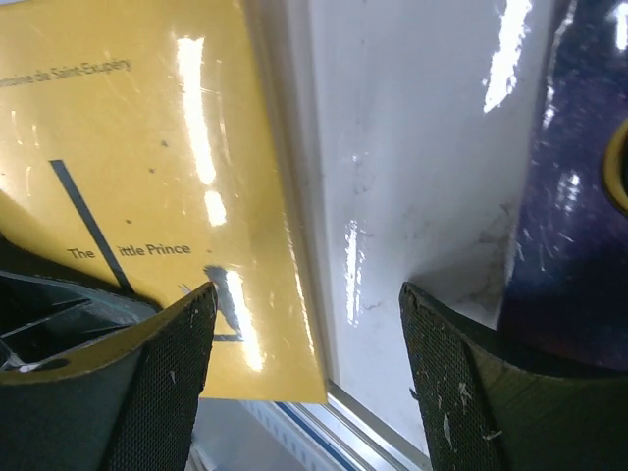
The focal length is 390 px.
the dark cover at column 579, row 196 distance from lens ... 7.5 cm.
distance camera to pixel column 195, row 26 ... 12.1 cm.
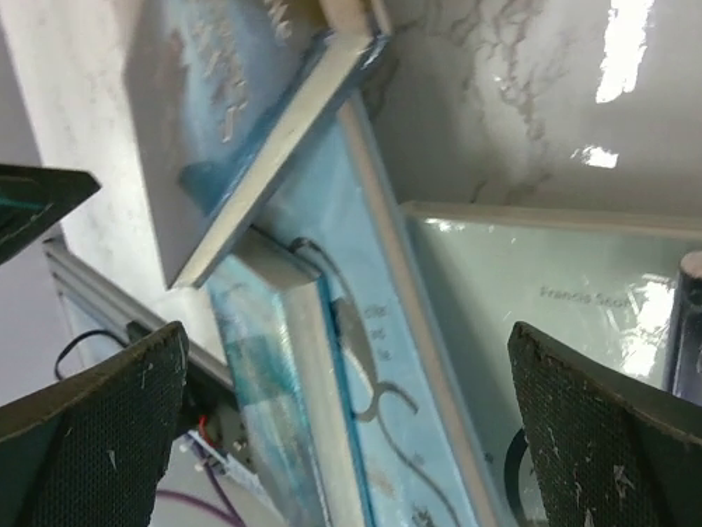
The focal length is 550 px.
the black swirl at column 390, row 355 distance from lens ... 20.4 cm.
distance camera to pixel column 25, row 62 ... 49.6 cm.
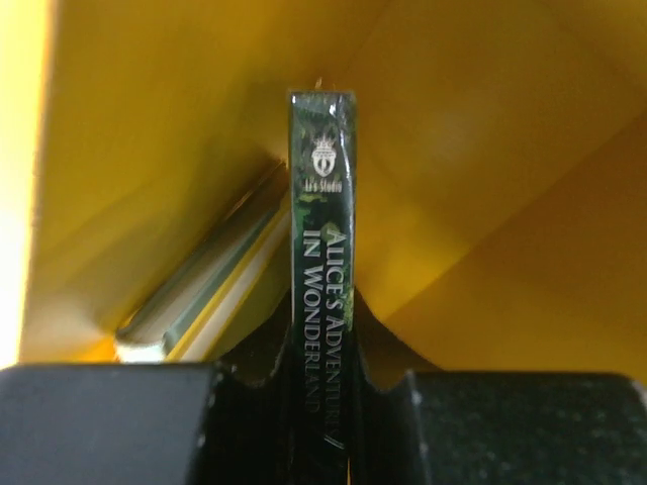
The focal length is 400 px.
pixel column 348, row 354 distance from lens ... 9.4 cm.
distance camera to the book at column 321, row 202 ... 8.6 cm.
